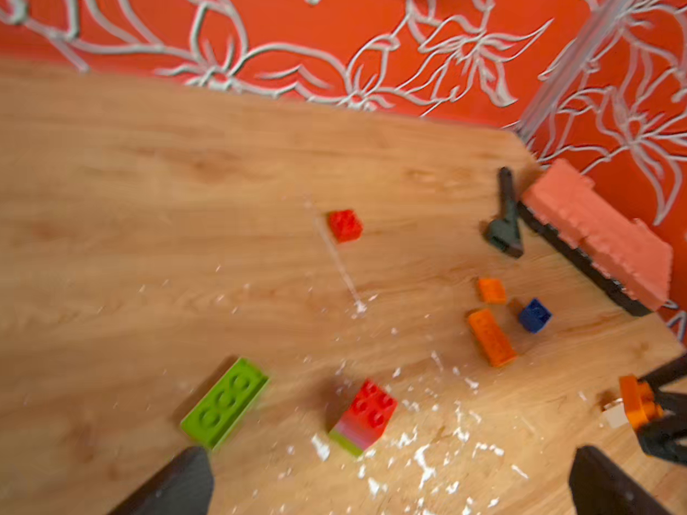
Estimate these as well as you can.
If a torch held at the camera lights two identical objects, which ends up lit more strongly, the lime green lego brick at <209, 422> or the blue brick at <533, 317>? the lime green lego brick
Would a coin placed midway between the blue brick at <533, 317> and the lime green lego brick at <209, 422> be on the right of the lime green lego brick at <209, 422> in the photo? yes
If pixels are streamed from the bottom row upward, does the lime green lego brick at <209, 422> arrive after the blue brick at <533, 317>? no
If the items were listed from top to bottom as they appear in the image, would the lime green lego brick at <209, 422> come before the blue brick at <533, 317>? no
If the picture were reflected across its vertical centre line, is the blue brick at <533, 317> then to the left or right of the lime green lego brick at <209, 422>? left
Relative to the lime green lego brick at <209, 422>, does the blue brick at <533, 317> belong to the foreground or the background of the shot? the background
